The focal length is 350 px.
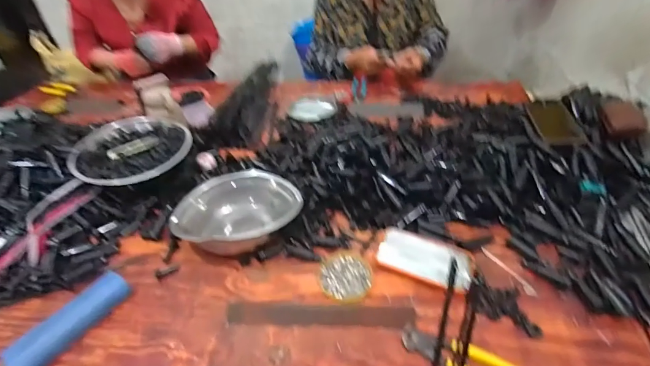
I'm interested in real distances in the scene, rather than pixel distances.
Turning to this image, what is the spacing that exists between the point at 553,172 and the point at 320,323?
1.743ft

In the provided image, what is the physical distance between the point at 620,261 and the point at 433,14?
100.5 cm

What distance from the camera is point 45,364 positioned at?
471 millimetres

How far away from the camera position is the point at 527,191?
2.110 feet

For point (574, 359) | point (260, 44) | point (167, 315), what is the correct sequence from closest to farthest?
point (574, 359) → point (167, 315) → point (260, 44)

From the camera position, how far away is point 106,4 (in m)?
1.21

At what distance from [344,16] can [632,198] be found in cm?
98.7

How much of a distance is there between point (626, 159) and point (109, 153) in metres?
1.06

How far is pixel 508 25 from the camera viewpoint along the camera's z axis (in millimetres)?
1625

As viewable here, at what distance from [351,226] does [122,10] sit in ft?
3.84

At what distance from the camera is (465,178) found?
67.1cm

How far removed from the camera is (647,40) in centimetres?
86.4

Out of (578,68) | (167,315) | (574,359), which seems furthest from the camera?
(578,68)

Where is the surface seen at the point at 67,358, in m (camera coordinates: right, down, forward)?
(-0.353, 0.241, 0.481)

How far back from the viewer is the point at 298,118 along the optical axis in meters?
0.94

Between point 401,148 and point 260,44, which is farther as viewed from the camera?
point 260,44

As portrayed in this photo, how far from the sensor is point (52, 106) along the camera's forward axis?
3.663ft

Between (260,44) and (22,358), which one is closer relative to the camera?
(22,358)

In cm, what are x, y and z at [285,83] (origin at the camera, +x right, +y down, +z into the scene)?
(-13.1, -32.7, 115.7)

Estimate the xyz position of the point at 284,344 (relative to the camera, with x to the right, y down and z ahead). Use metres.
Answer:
(-0.055, 0.221, 0.480)

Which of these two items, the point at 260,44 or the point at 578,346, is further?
the point at 260,44

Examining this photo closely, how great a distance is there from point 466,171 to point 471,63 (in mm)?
1235

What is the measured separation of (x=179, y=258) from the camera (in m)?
0.61
